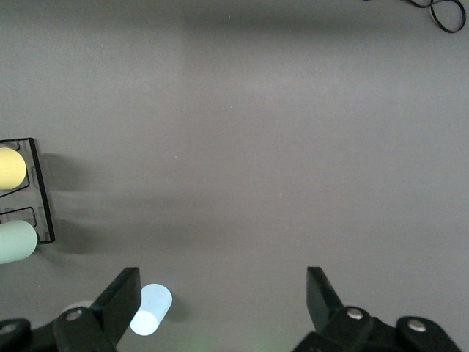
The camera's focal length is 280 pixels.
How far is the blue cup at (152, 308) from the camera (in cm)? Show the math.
Real size ≈ 10.5 cm
Edge pixels: (144, 335), (160, 285)
Size in the image = √((160 - 144)² + (335 - 285)²) = 52 px
Depth = focal length × real size / size in the image = 280 × 10.5 / 52 = 56.5 cm
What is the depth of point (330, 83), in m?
0.542
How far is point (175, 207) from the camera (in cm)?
59.7
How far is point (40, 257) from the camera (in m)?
0.622
